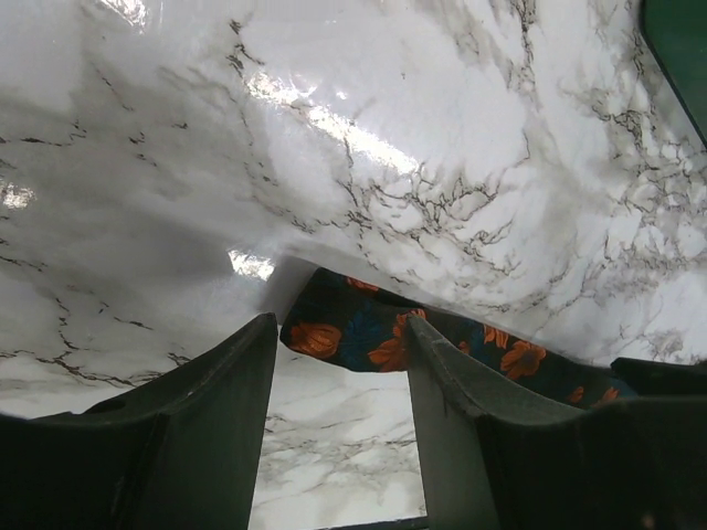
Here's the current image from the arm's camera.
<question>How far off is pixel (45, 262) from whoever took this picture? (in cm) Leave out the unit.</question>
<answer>13.3</answer>
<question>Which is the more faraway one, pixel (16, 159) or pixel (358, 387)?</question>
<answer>pixel (358, 387)</answer>
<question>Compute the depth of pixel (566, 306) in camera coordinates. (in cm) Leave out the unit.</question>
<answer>30.9</answer>
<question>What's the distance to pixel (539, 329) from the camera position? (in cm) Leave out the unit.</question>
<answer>30.3</answer>
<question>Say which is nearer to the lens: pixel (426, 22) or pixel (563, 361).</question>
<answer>pixel (426, 22)</answer>
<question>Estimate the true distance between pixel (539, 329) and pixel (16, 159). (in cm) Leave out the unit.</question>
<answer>29.8</answer>
